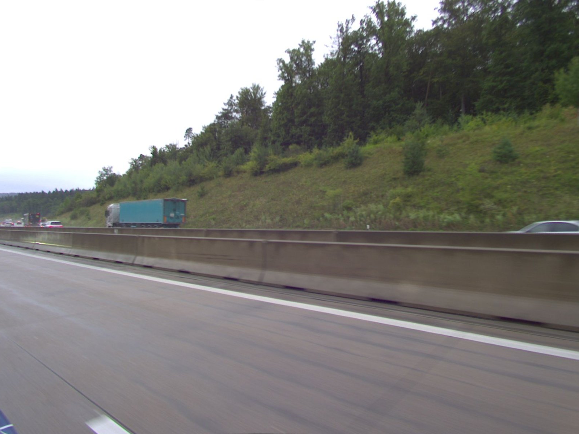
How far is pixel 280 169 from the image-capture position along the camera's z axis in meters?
51.1

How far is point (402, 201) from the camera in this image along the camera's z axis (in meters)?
32.4

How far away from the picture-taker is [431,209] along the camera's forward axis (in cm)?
3020

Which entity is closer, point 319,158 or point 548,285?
point 548,285

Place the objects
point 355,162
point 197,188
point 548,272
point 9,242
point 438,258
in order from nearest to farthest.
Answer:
point 548,272
point 438,258
point 9,242
point 355,162
point 197,188

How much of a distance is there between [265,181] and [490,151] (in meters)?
27.2

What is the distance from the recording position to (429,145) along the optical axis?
39931mm

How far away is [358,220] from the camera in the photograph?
108 ft

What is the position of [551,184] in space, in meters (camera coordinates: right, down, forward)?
(18.54, -2.25, 27.14)

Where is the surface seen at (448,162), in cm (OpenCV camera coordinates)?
(1496, -497, 3531)

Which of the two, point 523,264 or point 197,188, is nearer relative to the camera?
point 523,264

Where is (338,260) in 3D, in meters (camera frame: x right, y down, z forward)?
(0.95, 0.84, 7.22)

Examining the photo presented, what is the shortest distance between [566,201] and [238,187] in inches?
1521

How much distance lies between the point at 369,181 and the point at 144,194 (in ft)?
185

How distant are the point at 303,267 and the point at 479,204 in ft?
80.3

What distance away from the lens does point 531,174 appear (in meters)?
28.8

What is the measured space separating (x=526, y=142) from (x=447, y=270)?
33.2m

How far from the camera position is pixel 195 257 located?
10.1 meters

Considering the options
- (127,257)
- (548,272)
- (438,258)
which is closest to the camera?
(548,272)

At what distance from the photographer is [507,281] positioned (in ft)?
18.2

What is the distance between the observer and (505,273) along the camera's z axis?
559cm

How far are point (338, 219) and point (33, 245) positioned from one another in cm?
2412
